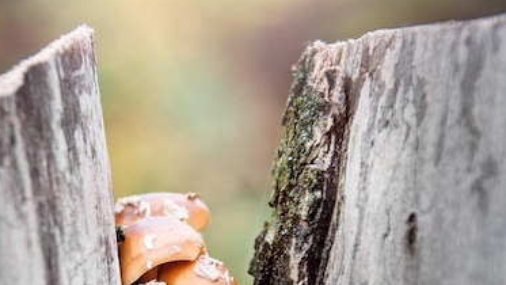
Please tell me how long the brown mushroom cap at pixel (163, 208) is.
1.3 in.
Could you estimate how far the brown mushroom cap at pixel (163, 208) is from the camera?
10.2 in.
